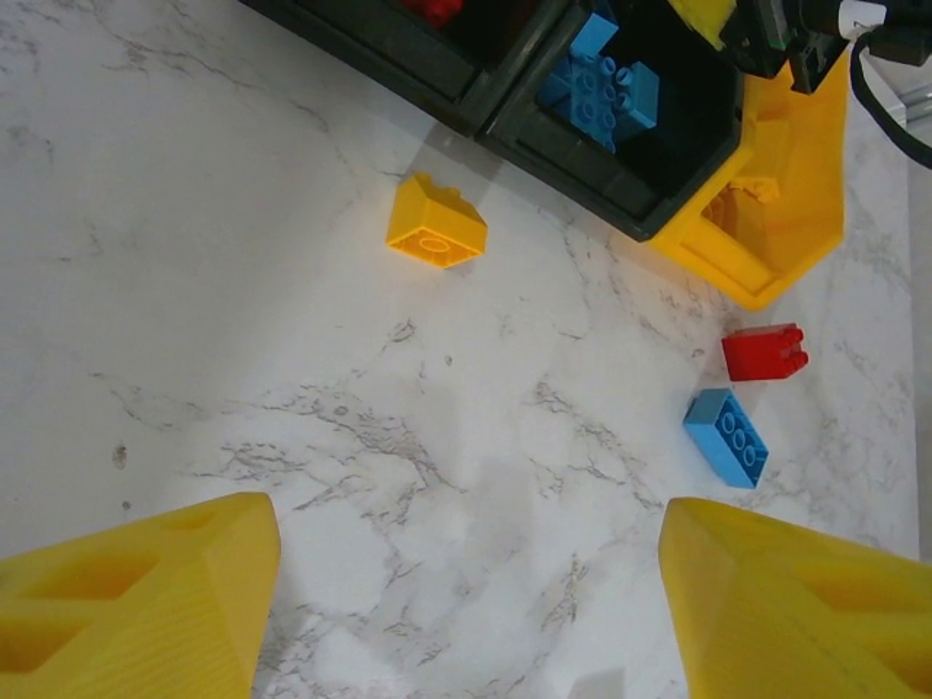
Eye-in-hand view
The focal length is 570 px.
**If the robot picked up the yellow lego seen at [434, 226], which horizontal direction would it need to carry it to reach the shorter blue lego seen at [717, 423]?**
right

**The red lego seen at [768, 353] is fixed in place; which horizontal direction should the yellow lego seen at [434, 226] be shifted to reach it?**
right

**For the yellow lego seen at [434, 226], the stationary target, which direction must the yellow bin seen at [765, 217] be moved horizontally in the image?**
left

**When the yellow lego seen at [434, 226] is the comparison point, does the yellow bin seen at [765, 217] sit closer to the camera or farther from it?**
farther

